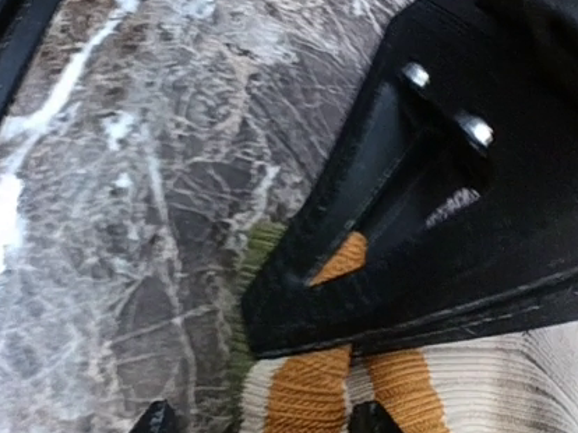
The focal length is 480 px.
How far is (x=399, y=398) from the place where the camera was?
104 mm

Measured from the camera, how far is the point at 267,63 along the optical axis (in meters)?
0.156

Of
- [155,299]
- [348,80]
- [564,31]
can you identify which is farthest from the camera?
[348,80]

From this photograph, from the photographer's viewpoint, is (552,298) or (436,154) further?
(436,154)

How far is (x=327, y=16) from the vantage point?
17.9cm

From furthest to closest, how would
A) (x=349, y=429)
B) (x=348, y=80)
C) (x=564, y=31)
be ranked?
(x=348, y=80)
(x=349, y=429)
(x=564, y=31)

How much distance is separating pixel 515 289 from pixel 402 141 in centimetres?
4.1

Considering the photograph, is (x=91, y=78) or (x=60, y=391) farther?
(x=91, y=78)

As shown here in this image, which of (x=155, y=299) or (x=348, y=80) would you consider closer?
(x=155, y=299)

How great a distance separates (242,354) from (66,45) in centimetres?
10.4

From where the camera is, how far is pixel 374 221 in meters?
0.107

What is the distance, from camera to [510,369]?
129 millimetres

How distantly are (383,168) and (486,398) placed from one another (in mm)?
78

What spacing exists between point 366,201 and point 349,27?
111 mm

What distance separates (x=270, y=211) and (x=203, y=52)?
58 mm

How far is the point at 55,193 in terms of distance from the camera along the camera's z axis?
112mm

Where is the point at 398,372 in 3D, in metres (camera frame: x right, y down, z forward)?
(0.026, 0.037, 0.109)

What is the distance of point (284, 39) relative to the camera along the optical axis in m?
0.165

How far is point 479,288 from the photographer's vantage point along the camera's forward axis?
0.073 meters

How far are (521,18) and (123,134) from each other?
0.103 metres

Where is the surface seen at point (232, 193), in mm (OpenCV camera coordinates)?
(-16, -6, 132)

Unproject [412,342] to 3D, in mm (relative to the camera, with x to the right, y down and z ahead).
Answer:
(26, 26, 96)

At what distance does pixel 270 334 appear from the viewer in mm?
98
